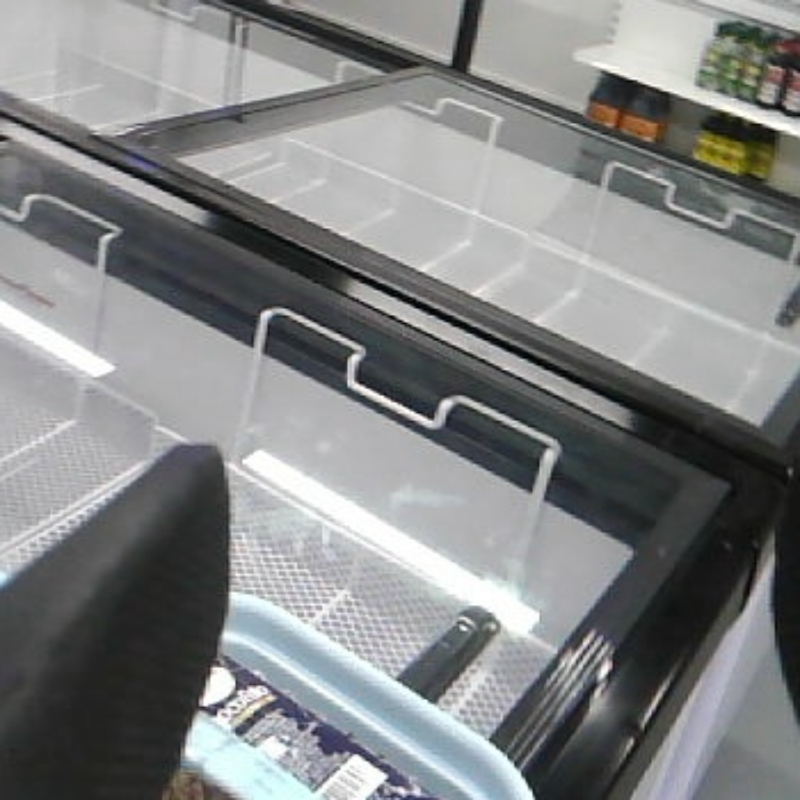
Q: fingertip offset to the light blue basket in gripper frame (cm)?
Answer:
left: 2.0 cm, down: 27.8 cm, forward: 23.1 cm
